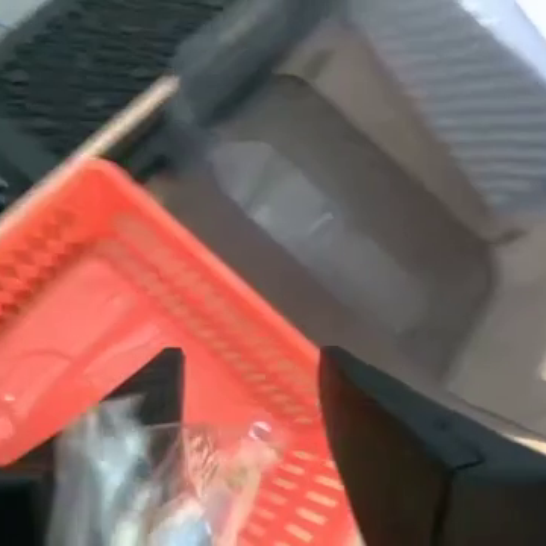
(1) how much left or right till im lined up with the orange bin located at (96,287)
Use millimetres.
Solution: The TCP must translate sideways to align with the orange bin located at (96,287), by 56 mm left.
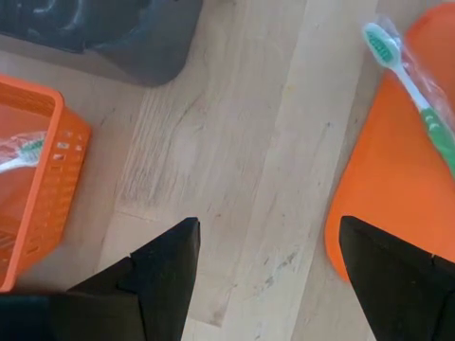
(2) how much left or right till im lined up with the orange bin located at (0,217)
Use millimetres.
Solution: The TCP must translate sideways to align with the orange bin located at (0,217), by 179 mm left.
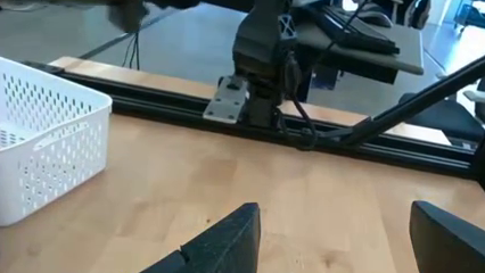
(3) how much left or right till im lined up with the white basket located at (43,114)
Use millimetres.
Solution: The TCP must translate sideways to align with the white basket located at (43,114), by 309 mm left.
